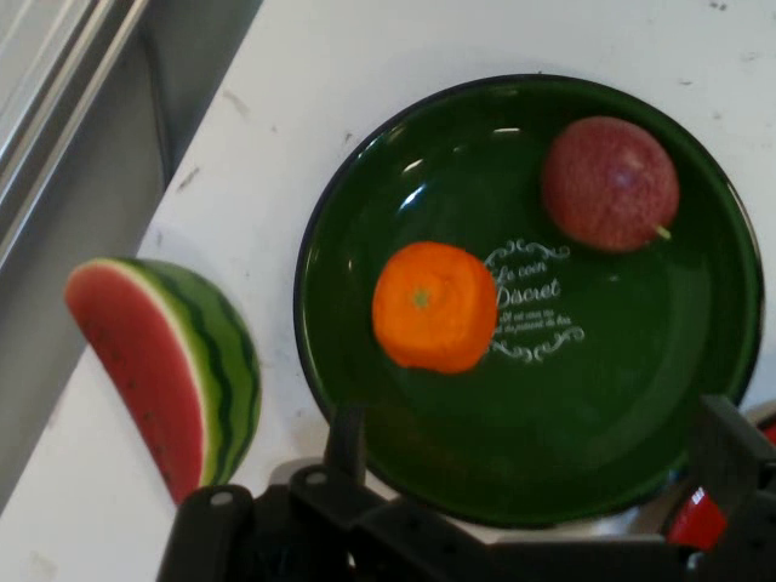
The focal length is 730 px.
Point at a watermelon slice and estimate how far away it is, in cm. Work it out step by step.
Location: (164, 371)
Endpoints: (124, 259), (238, 466)
Size in pixels = √((238 - 124)² + (466 - 259)²) = 236 px
Physical size ≈ 12.4 cm
Depth = focal length × physical size / size in pixels = 730 × 12.4 / 236 = 38.4 cm
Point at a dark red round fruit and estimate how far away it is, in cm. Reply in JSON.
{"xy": [609, 182], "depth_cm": 33.6}
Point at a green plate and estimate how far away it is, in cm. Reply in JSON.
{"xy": [606, 399], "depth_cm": 36.3}
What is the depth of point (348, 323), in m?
0.39
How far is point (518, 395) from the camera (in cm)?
37.2
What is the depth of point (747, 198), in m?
0.38
